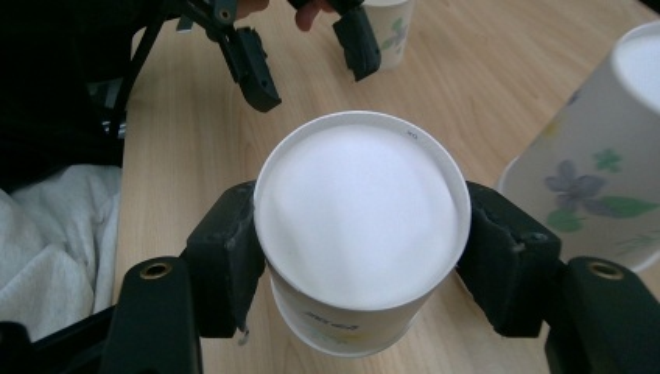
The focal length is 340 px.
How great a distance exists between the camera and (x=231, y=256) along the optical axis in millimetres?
70

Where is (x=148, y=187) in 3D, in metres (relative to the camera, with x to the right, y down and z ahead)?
(-0.168, 0.000, 0.314)

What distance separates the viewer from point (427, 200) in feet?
0.289

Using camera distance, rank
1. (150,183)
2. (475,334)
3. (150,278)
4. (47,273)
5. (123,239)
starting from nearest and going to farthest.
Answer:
(150,278)
(475,334)
(47,273)
(123,239)
(150,183)

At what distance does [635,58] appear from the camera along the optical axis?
10.4cm

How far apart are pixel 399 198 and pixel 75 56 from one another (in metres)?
0.382

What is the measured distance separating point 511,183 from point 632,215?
0.051 meters

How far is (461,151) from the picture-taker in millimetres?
303

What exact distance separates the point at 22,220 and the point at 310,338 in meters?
0.312

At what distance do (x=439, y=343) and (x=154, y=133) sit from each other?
32.7 centimetres

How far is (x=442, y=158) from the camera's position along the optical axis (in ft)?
0.298

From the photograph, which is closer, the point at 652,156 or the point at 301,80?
the point at 652,156

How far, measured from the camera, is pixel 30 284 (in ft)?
0.775

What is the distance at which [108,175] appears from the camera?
0.352 metres

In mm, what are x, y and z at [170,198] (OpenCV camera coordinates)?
(-143, 10, 305)

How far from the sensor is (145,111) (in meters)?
0.369

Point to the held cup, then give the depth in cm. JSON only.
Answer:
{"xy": [361, 234], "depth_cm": 8.4}

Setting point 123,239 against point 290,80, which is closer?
point 123,239

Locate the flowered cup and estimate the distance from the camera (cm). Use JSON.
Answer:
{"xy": [598, 156], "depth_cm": 11.5}
